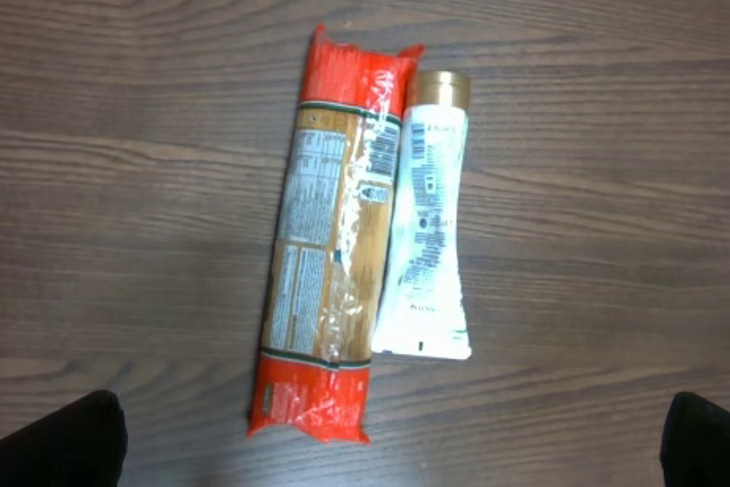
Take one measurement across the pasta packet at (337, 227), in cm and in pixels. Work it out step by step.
True size ≈ 27.6 cm
Endpoints: (308, 434), (362, 50)
Apparent size = √((362 - 308)² + (434 - 50)²) = 388 px
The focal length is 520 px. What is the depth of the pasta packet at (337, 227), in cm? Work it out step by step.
Depth = focal length × true size / apparent size = 520 × 27.6 / 388 = 37.0 cm
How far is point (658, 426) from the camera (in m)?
0.09
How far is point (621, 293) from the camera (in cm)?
44.6
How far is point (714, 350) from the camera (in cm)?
46.3
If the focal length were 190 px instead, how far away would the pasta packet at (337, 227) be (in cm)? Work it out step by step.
Depth = focal length × true size / apparent size = 190 × 27.6 / 388 = 13.5 cm
